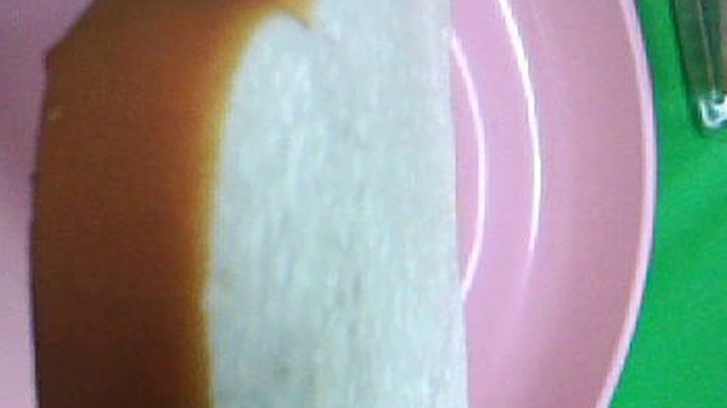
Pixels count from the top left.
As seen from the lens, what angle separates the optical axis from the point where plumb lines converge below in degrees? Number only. 30
